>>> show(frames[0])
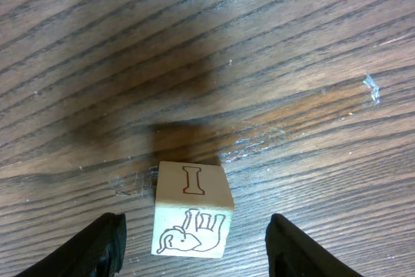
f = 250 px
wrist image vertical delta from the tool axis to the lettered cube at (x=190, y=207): 0.8 centimeters up
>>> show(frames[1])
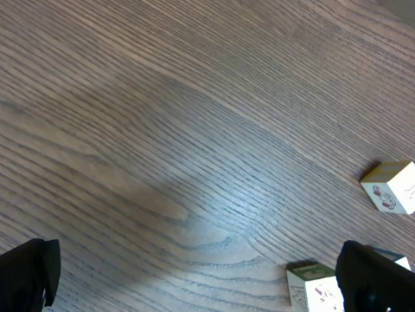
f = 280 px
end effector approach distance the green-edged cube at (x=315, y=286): 6.6 centimeters
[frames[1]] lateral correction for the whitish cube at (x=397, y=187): right
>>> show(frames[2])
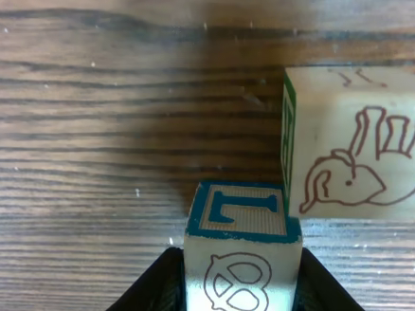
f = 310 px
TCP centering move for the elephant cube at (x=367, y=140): 2.8 centimeters right / 4.8 centimeters up
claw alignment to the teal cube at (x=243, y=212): 0.5 centimeters right / 2.1 centimeters up
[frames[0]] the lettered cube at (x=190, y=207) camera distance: 9.3 centimeters
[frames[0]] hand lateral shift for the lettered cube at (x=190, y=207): 0.2 centimeters right
